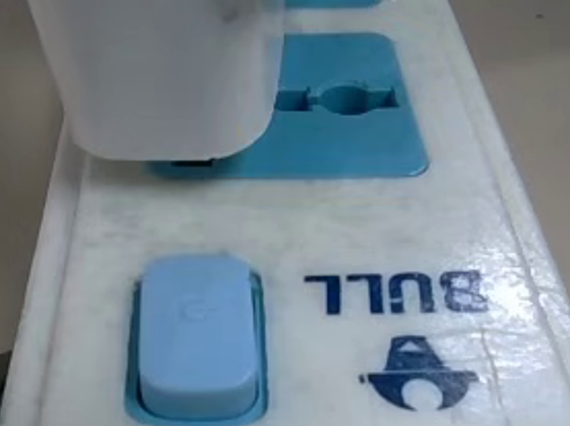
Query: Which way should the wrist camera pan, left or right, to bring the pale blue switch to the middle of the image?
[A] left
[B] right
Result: A
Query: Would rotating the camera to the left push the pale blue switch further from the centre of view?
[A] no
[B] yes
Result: A
